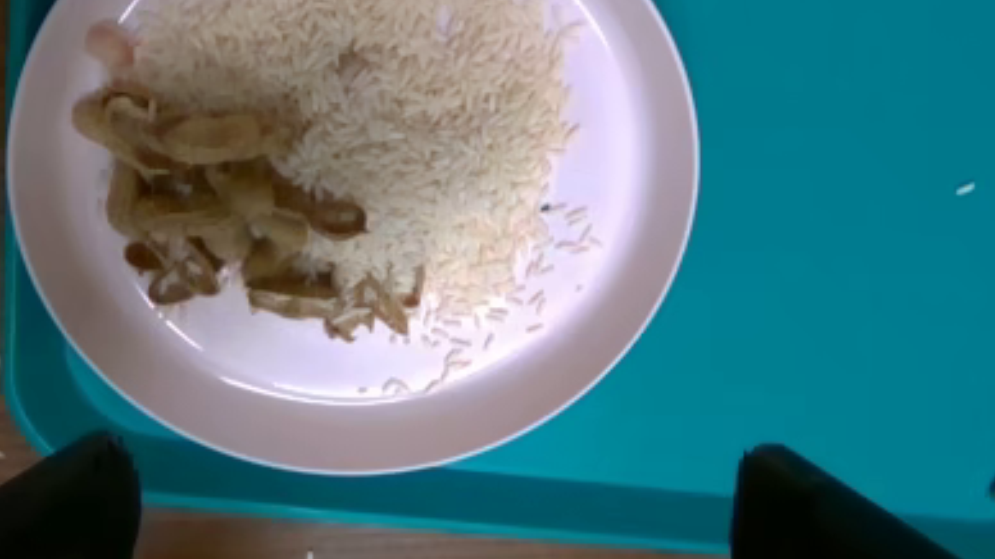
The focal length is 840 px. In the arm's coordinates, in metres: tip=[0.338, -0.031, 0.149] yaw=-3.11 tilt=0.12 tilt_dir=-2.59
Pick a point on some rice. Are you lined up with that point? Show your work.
Rice: at (342, 16)
Spot straight below the gripper: (380, 112)
Gap right in the image ≈ -0.009 m
Gap up in the image ≈ 0.024 m
Image right, in the arm's axes = (cos(yaw), sin(yaw)) = (cos(-3.11), sin(-3.11)) = (-1.000, -0.032)
Image up, in the arm's axes = (-sin(yaw), cos(yaw)) = (0.032, -1.000)
Move = gap right × image right + gap up × image up = -0.009 × (-1.000, -0.032) + 0.024 × (0.032, -1.000) = (0.010, -0.024) m
Goal = tip + move = (0.338, -0.031) + (0.010, -0.024) = (0.348, -0.055) m
Length of the move = √(0.010² + (-0.024)²) = 0.026 m
Lined up (within 0.02 m)? 0.026 ≥ 0.02, so no
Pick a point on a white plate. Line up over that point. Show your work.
White plate: at (285, 396)
Spot straight below the gripper: (380, 112)
Gap right in the image ≈ -0.031 m
Gap up in the image ≈ -0.097 m
Image right, in the arm's axes = (cos(yaw), sin(yaw)) = (cos(-3.11), sin(-3.11)) = (-1.000, -0.032)
Image up, in the arm's axes = (-sin(yaw), cos(yaw)) = (0.032, -1.000)
Move = gap right × image right + gap up × image up = -0.031 × (-1.000, -0.032) + (-0.097) × (0.032, -1.000) = (0.028, 0.098) m
Goal = tip + move = (0.338, -0.031) + (0.028, 0.098) = (0.366, 0.067) m
Length of the move = √(0.028² + 0.098²) = 0.102 m
Lined up before the move (within 0.02 m)? 0.102 ≥ 0.02, so no
